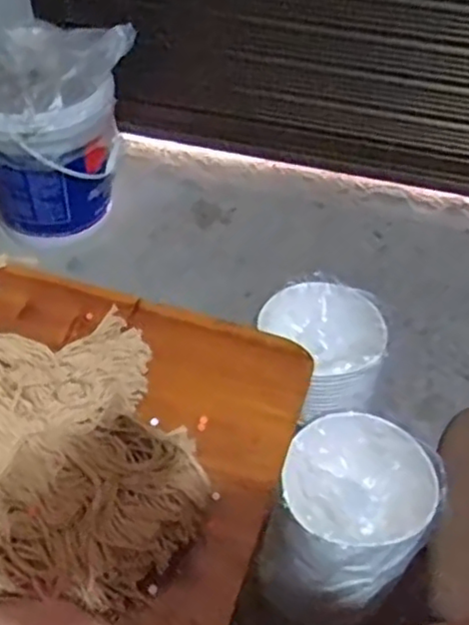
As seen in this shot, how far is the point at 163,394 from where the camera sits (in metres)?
0.474

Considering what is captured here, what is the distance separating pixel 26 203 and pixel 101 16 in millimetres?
637

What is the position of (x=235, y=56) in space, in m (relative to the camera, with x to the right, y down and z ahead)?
(0.004, -0.631, 1.668)

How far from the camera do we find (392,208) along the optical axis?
1.663 m

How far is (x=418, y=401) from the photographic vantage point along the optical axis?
1368mm

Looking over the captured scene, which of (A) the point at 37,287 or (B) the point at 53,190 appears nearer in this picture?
(A) the point at 37,287

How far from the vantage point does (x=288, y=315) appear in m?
0.938

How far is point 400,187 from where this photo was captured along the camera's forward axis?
1.680 m

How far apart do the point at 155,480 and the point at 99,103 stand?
111.3cm

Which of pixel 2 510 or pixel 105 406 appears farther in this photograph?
pixel 105 406

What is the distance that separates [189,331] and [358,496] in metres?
0.334

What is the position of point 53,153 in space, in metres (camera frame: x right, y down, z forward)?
(-0.353, -0.310, 1.322)

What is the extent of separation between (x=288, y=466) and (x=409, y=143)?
1135 mm

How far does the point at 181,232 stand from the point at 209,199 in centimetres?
18.5

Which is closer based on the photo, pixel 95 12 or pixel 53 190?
pixel 53 190

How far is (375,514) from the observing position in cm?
73.4

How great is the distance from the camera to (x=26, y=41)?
132.8 cm

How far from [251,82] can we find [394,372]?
81.3 centimetres

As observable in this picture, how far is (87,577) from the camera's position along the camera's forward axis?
0.366m

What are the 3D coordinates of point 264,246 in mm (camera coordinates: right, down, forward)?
(72, -158, 1610)

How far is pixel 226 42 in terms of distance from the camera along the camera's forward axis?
65.13 inches

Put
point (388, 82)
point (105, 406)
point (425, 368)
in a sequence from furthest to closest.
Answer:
point (388, 82)
point (425, 368)
point (105, 406)

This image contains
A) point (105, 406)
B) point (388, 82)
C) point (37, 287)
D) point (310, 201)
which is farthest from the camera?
point (310, 201)
